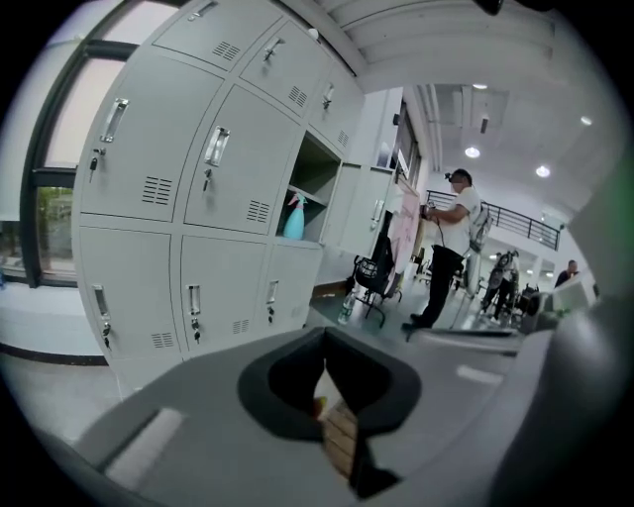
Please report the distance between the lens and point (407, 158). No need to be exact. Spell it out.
three hundred thirteen centimetres

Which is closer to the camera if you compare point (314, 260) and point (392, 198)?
point (314, 260)

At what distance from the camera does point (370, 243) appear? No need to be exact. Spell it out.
sixty-four centimetres

